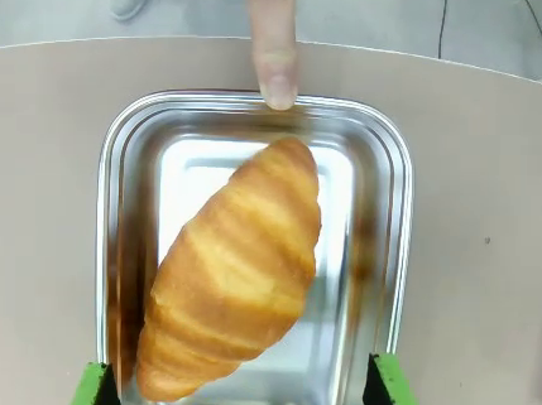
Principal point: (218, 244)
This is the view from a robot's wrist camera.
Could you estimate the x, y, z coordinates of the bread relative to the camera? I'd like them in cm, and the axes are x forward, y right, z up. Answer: (19.0, 0.7, -1.2)
